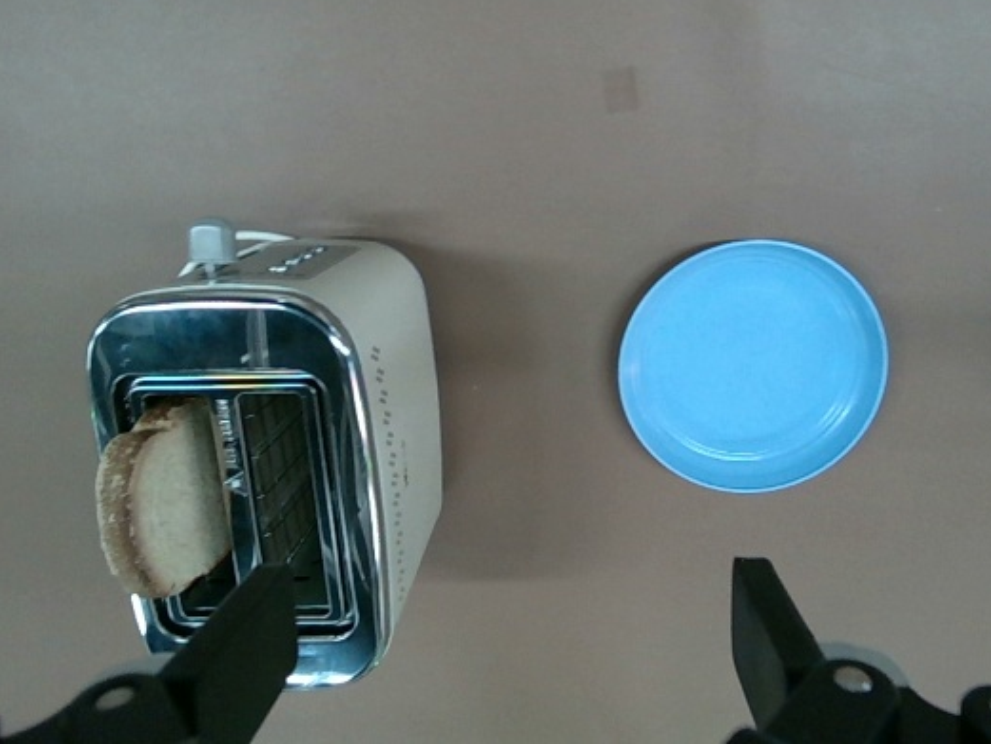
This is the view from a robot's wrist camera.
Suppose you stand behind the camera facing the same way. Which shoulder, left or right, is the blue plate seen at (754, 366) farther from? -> Left.
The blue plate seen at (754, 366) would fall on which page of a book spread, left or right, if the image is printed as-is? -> Right.
